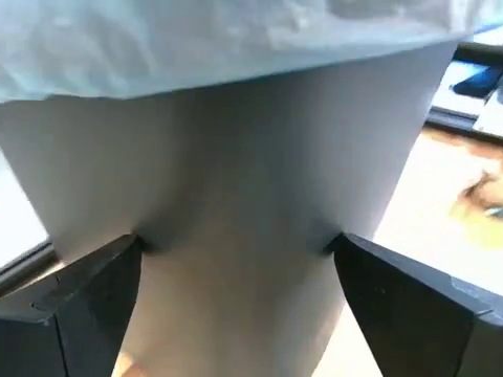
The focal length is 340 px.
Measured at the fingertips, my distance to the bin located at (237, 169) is 4.2 cm.
